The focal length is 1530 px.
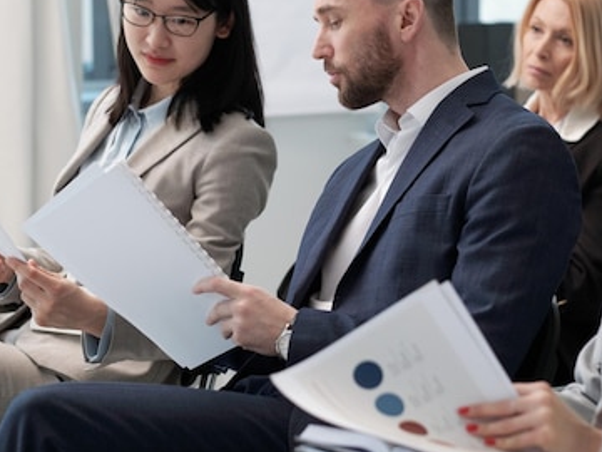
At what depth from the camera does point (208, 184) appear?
2.55 metres

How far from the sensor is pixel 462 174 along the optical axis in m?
2.12

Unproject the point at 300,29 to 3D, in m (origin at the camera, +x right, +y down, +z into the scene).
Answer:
(0.00, -0.56, 4.37)

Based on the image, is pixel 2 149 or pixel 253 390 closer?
pixel 253 390

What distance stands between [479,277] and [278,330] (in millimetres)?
296

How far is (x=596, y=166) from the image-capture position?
3061 millimetres

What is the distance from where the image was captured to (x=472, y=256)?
2040mm

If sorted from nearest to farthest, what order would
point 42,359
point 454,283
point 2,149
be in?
1. point 454,283
2. point 42,359
3. point 2,149

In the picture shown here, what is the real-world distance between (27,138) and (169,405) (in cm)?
202

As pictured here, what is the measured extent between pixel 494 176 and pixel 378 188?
0.98 ft

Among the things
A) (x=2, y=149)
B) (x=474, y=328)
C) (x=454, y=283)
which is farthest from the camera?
(x=2, y=149)

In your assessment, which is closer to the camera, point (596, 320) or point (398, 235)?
point (398, 235)

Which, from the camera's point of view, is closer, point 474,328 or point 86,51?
point 474,328

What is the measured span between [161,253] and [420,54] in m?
0.51

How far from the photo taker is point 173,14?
2.60 m

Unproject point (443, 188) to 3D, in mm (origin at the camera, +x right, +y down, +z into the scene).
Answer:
(200, -53, 2135)

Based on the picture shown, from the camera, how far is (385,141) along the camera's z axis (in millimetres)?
2376

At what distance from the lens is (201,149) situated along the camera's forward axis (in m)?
2.58

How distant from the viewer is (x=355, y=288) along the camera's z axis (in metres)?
2.19

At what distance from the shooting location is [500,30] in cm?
382

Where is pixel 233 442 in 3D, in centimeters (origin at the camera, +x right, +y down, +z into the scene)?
(-9, 30, 210)

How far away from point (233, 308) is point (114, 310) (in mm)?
237

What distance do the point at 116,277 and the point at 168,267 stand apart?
0.08 m
